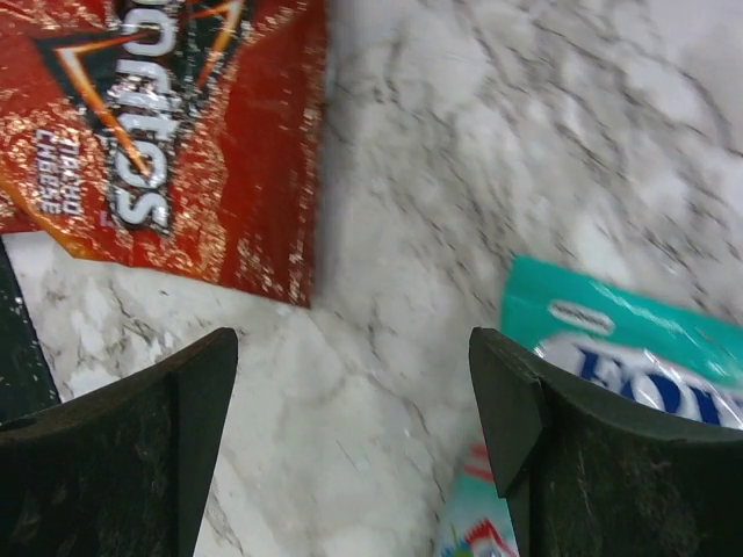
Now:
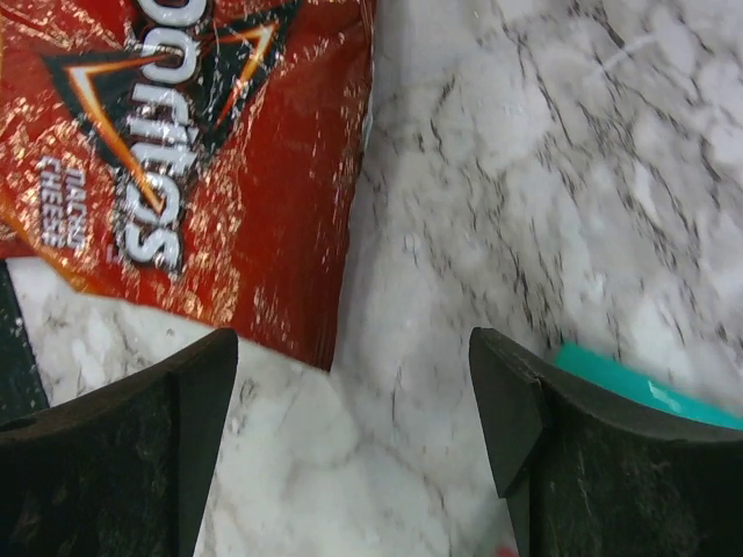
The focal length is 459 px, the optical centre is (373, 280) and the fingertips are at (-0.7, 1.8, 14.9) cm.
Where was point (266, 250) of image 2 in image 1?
[247, 204]
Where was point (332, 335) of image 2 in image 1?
[312, 277]
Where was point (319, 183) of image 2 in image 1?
[291, 139]
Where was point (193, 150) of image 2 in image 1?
[175, 117]
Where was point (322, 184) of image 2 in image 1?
[293, 139]
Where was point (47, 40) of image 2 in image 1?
[36, 24]
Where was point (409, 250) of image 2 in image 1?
[375, 192]
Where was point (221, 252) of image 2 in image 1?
[206, 210]
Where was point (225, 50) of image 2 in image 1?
[200, 24]
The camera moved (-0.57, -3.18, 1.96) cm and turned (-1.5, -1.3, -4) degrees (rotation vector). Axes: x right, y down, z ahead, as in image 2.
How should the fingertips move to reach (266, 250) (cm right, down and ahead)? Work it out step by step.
Match in image 1: (247, 204)
Lens distortion: small
Without the rotation = (247, 204) rotated by (1.5, 1.3, 4) degrees = (264, 184)
Parallax in y = 184 − 250 = -66 px
Pixels from centre = 184 − 280 = -96 px
Depth = (focal length × move down − pixels from centre × move ahead) ÷ parallax = (459 × (-3.18) − (-96) × 1.96) ÷ (-66) = (-1459.62 − (-188.16)) ÷ (-66) = -1271.46 ÷ (-66) = 19.3 cm
Right of the camera = (x − centre x) × depth ÷ focal length = (266 − 373) × 19.3 ÷ 459 = -4.5 cm
Down from the camera = (y − centre y) × depth ÷ focal length = (250 − 280) × 19.3 ÷ 459 = -1.3 cm
Offset = (right, down, depth) − fingertips = (-4.5, -1.3, 19.3) − (-0.7, 1.8, 14.9) = (-3.8, -3.1, 4.4) cm
Would the fingertips close on that exact spot? no
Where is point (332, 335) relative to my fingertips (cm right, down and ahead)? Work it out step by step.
Match in image 1: (312, 277)
Lens distortion: small
Without the rotation = (312, 277) rotated by (1.5, 1.3, 4) degrees = (323, 261)
Parallax in y = 261 − 335 = -74 px
Pixels from centre = 261 − 280 = -19 px
Depth = (focal length × move down − pixels from centre × move ahead) ÷ parallax = (459 × (-3.18) − (-19) × 1.96) ÷ (-74) = (-1459.62 − (-37.24)) ÷ (-74) = -1422.38 ÷ (-74) = 19.2 cm
Right of the camera = (x − centre x) × depth ÷ focal length = (332 − 373) × 19.2 ÷ 459 = -1.7 cm
Down from the camera = (y − centre y) × depth ÷ focal length = (335 − 280) × 19.2 ÷ 459 = 2.3 cm
Offset = (right, down, depth) − fingertips = (-1.7, 2.3, 19.2) − (-0.7, 1.8, 14.9) = (-1.0, 0.5, 4.3) cm
Would the fingertips close on that exact spot? no
